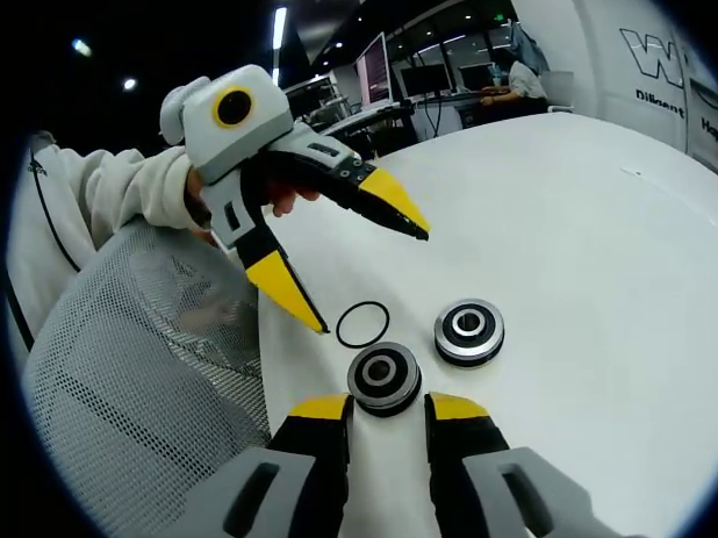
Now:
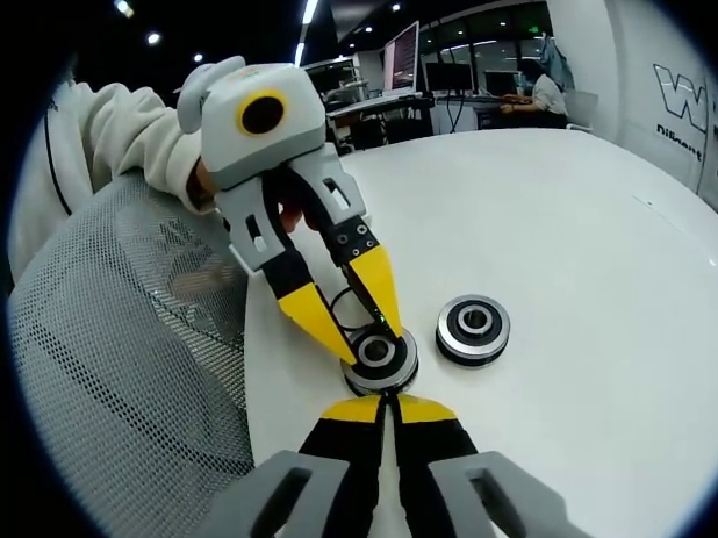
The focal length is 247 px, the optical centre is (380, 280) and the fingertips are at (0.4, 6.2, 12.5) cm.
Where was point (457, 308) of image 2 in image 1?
[450, 314]
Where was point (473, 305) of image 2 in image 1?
[465, 309]
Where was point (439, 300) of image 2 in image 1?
[435, 308]
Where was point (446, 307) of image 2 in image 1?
[441, 314]
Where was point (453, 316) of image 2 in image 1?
[448, 322]
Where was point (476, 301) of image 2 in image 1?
[468, 305]
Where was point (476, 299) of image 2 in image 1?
[468, 302]
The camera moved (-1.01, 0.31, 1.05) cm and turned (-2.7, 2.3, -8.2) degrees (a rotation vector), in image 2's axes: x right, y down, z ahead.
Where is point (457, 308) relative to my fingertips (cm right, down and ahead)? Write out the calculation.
In image 1: (450, 314)
Lens distortion: small
Corrected for the turn = (450, 314) rotated by (2.7, -2.3, 8.2) degrees = (434, 311)
Shift in x = 434 − 457 = -23 px
Pixels from centre = 434 − 380 = 54 px
Depth = (focal length × move right − pixels from centre × move ahead) ÷ shift = (247 × (-1.01) − 54 × 1.05) ÷ (-23) = (-249.47 − 56.7) ÷ (-23) = -306.17 ÷ (-23) = 13.3 cm
Right of the camera ≈ 4.3 cm
Down from the camera ≈ 1.6 cm
From the fingertips = (right, down, depth) − fingertips = (4.3, 1.6, 13.3) − (0.4, 6.2, 12.5) = (3.9, -4.6, 0.8) cm
Between the fingers? no
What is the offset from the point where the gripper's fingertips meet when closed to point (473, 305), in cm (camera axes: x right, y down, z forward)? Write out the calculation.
In image 1: (465, 309)
Lens distortion: small
Corrected for the turn = (465, 309) rotated by (2.7, -2.3, 8.2) degrees = (450, 308)
Shift in x = 450 − 473 = -23 px
Pixels from centre = 450 − 380 = 70 px
Depth = (focal length × move right − pixels from centre × move ahead) ÷ shift = (247 × (-1.01) − 70 × 1.05) ÷ (-23) = (-249.47 − 73.5) ÷ (-23) = -322.97 ÷ (-23) = 14.0 cm
Right of the camera ≈ 5.6 cm
Down from the camera ≈ 1.5 cm
From the fingertips = (right, down, depth) − fingertips = (5.6, 1.5, 14.0) − (0.4, 6.2, 12.5) = (5.2, -4.7, 1.5) cm
Between the fingers? no
